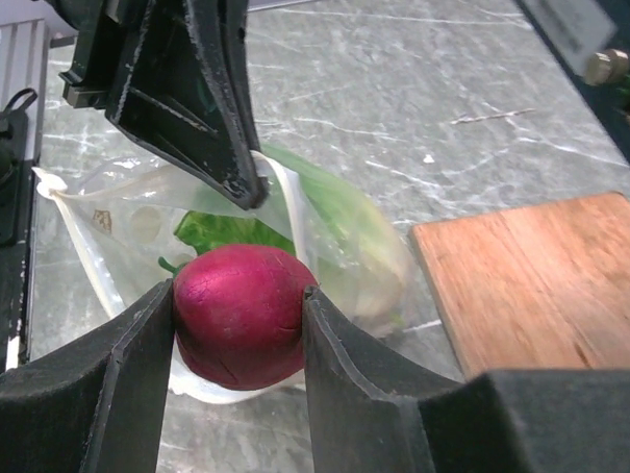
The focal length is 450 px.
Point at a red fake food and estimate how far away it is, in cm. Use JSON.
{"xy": [238, 339], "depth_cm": 12.9}
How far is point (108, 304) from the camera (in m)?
0.261
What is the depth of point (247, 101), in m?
0.217
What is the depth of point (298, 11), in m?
0.654
